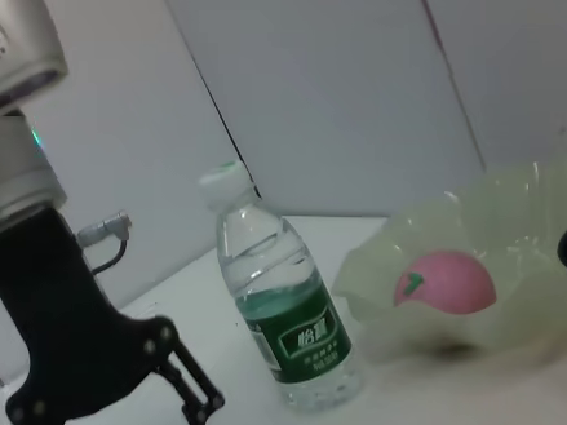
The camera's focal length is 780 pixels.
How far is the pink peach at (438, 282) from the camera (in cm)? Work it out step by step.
Actual span ≈ 6.0 cm
Opposite edges: (398, 282), (492, 282)
Apparent span = 492 − 398 = 94 px
Depth = focal length × actual span / apparent span = 780 × 6.0 / 94 = 49.8 cm
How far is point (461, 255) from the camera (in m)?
0.526
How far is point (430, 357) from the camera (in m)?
0.540
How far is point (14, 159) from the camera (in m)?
0.382
